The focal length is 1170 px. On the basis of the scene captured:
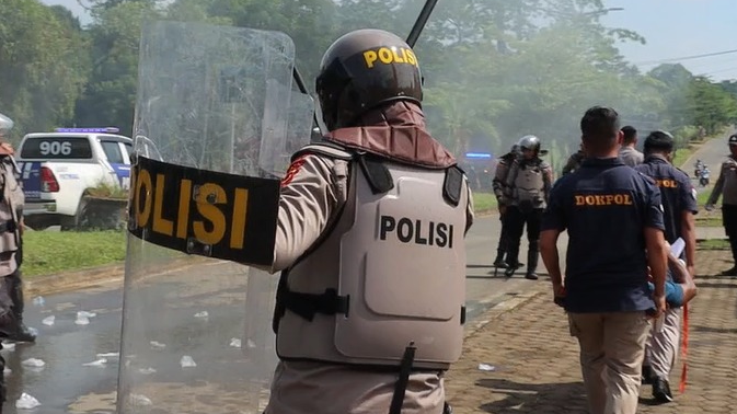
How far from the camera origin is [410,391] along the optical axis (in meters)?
3.19

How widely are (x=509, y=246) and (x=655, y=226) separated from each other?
9.56m

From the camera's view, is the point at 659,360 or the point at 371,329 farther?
the point at 659,360

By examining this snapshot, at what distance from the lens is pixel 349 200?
3.10 meters

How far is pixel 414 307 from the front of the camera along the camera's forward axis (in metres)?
3.18

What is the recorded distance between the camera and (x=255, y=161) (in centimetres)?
396

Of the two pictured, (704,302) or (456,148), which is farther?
(456,148)

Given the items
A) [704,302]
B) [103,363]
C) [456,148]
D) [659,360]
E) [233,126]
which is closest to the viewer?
[233,126]

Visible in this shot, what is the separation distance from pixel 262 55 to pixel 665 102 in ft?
169

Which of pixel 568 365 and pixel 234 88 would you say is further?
pixel 568 365

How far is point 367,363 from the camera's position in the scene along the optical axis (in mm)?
3096

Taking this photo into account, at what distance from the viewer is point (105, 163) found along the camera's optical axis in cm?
2086

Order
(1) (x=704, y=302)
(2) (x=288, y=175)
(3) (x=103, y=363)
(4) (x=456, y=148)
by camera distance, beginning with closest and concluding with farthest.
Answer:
(2) (x=288, y=175) < (3) (x=103, y=363) < (1) (x=704, y=302) < (4) (x=456, y=148)

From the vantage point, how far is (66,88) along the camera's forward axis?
139ft

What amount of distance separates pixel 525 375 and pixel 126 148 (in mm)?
14687

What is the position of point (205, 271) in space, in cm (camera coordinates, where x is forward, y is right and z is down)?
(400, -56, 22)

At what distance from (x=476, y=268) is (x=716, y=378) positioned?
27.1ft

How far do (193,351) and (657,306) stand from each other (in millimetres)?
2894

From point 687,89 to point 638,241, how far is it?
191 feet

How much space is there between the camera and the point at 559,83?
4039cm

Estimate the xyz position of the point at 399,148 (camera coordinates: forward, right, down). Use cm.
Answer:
(325, 9, -16)

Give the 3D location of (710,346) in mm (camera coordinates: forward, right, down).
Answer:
(9943, 2865, 1165)

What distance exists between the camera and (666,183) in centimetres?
768
